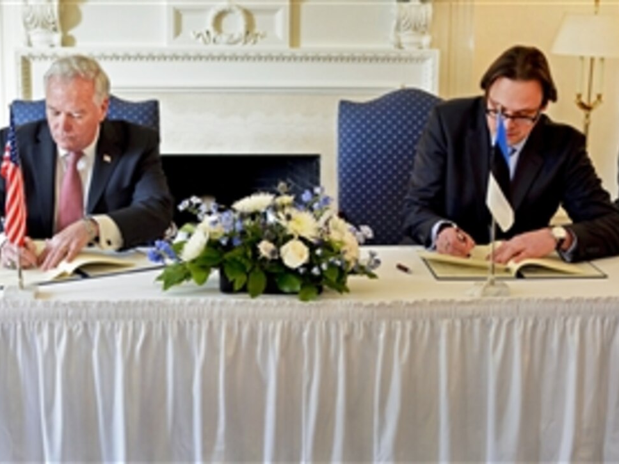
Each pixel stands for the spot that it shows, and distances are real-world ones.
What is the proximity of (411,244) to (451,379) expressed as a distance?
3.27 feet

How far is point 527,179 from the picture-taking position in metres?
2.49

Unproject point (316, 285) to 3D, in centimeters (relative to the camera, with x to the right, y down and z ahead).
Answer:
(1, 11, 185)

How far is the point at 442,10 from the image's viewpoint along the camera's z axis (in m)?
4.22

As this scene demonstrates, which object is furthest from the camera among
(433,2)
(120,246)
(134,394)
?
(433,2)

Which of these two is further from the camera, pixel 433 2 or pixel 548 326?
pixel 433 2

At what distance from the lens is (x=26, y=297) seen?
1.81m

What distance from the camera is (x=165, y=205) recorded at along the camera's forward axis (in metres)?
2.47

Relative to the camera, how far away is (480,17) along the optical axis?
430 cm

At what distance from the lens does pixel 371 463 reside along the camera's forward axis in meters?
1.85

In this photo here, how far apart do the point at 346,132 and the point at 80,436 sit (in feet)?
5.44

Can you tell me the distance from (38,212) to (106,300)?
732 mm

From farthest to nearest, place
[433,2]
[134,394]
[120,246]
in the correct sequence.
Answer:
[433,2], [120,246], [134,394]

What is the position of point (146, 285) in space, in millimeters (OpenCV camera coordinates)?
(-345, 113, 1942)

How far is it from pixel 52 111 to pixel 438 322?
115 cm

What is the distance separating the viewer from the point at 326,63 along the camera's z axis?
416 centimetres

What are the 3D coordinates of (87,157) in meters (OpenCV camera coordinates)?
(-0.60, -0.20, 2.48)

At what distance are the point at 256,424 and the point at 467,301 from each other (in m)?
0.49

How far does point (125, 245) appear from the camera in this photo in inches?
89.2

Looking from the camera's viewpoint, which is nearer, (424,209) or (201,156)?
(424,209)

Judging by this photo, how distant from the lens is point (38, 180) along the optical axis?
2.43 metres

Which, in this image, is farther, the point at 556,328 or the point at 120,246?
the point at 120,246

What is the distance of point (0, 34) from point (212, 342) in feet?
9.45
